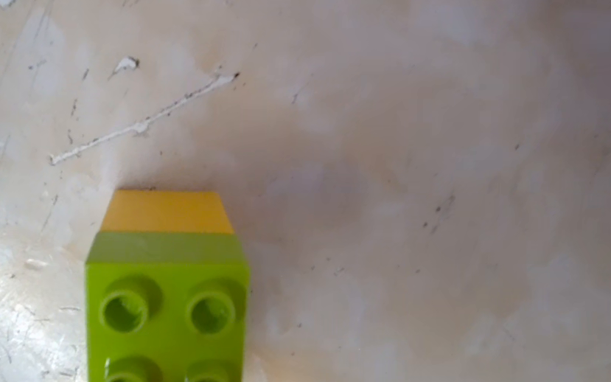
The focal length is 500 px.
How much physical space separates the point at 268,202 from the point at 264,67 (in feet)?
0.12

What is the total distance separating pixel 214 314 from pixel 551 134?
0.397ft

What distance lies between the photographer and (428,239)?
170 mm

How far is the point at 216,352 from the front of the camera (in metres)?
0.09

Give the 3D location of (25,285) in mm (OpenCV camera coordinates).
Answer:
(-87, 27, 137)

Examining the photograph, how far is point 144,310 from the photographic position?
87mm

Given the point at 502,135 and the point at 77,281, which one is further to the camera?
the point at 502,135

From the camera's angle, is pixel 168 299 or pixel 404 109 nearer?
pixel 168 299

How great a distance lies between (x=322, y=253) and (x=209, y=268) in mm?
73

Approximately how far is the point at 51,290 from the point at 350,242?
9.5 cm

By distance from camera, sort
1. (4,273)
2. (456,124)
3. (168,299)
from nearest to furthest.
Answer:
1. (168,299)
2. (4,273)
3. (456,124)

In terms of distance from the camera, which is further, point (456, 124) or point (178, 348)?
point (456, 124)

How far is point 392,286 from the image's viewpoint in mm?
170

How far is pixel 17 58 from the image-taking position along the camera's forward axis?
0.12m

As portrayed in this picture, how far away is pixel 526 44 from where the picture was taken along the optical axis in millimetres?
165

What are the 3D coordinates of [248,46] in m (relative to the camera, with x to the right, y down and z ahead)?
(-0.017, -0.037, 0.143)

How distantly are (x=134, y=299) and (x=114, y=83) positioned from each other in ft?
0.23

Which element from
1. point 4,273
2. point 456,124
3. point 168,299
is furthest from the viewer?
point 456,124

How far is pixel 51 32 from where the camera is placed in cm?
12.7

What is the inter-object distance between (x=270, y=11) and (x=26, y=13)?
0.218 ft

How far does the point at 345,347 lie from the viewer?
17.0 cm

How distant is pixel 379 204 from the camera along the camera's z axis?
0.16 m

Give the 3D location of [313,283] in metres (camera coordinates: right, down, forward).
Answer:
(0.001, 0.027, 0.163)
